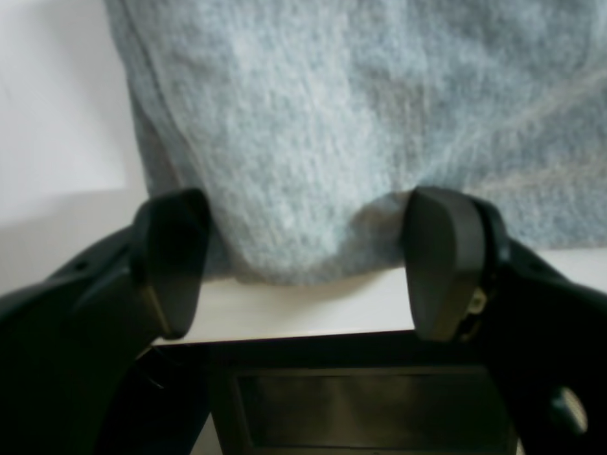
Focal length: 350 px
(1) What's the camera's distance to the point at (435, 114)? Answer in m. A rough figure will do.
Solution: 0.09 metres
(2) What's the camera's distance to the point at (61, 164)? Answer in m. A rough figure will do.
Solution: 0.13 metres
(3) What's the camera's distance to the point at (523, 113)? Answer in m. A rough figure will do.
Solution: 0.09 metres
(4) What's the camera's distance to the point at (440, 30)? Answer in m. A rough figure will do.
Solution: 0.08 metres
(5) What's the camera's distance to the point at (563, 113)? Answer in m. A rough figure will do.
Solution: 0.09 metres
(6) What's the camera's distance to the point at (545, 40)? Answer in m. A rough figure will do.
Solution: 0.08 metres
